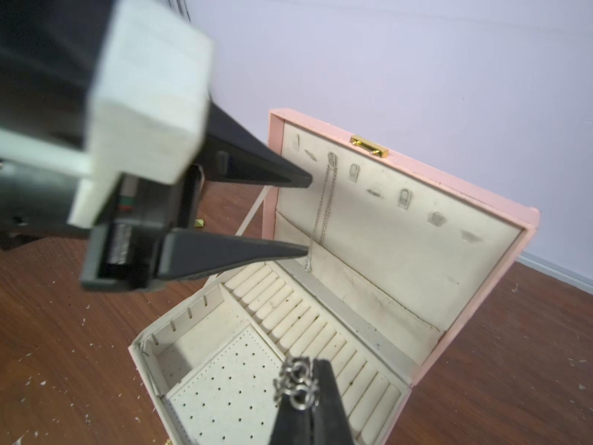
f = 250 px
Camera-to-upright lid @ (378, 231) range?
8.7 inches

Depth of the point at (561, 197) from the viewer?
14.2 inches

Estimate, in the real 3D scene, the distance from the point at (564, 123) to the upright lid @ (378, 231).
12.4 inches

Distance from the point at (354, 415) to the point at (214, 322)?
7.1 inches

